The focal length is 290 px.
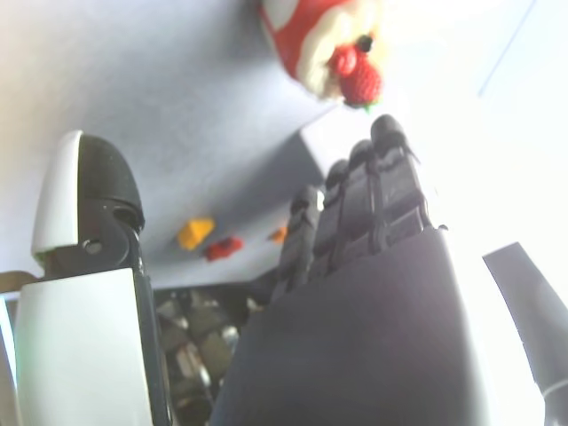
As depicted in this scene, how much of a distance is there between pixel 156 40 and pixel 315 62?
0.079 m

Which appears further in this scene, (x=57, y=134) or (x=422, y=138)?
(x=422, y=138)

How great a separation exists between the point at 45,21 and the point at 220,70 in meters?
0.083

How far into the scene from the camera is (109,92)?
155mm

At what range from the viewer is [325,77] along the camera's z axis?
151 millimetres

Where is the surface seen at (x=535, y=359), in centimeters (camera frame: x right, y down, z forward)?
(41.1, 23.6, 50.9)

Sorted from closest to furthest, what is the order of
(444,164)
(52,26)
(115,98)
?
1. (52,26)
2. (115,98)
3. (444,164)

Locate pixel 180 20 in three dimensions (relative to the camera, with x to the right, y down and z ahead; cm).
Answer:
(-5.9, -9.9, 13.9)

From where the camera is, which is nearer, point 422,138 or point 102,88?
point 102,88

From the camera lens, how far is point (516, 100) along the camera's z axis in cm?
37.5

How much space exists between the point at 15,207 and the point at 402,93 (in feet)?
1.007

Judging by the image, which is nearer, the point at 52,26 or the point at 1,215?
the point at 52,26

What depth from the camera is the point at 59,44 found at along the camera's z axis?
123 millimetres

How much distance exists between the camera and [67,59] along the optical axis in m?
0.130

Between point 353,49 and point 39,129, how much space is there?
6.67 inches

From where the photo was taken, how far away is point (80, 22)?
120mm

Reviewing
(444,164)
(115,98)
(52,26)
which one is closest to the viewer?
(52,26)

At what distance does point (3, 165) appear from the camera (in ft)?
0.530

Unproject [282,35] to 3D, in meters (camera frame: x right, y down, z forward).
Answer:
(-0.010, -0.094, 0.143)

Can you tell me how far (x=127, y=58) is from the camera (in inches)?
5.62

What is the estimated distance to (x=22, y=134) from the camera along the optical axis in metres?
0.152

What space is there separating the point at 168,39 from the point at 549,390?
69.6cm

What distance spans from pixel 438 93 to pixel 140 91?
0.229 metres
